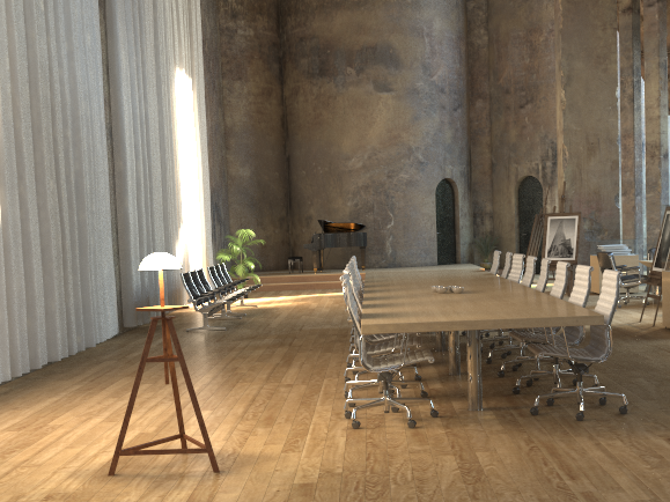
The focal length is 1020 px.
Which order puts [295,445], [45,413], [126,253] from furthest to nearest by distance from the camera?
[126,253] → [45,413] → [295,445]

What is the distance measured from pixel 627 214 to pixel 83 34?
12.0m

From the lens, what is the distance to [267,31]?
27.4 m

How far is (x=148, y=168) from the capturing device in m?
16.3

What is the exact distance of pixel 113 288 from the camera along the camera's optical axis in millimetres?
13817

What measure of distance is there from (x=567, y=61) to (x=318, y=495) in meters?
15.8

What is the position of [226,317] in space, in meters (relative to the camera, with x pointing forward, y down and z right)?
(16.45, 1.08, -1.73)

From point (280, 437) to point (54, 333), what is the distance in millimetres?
4919

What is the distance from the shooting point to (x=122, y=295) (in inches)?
585

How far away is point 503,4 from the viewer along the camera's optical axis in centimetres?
2712

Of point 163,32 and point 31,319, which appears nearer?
point 31,319

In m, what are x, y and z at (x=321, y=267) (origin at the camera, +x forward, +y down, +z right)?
(25.20, 0.43, -0.33)

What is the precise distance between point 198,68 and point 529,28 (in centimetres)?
945

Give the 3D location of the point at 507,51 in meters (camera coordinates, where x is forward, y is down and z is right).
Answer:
(27.07, -5.27, 4.58)

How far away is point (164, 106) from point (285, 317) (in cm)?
430

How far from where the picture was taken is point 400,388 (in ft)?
28.5

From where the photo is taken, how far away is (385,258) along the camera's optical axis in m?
26.2

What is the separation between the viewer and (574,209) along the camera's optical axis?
19578mm

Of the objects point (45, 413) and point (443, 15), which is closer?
point (45, 413)

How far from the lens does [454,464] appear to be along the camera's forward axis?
19.0 ft

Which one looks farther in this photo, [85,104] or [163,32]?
[163,32]

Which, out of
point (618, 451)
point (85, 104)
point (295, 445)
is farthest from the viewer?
point (85, 104)

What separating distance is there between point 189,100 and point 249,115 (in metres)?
6.52
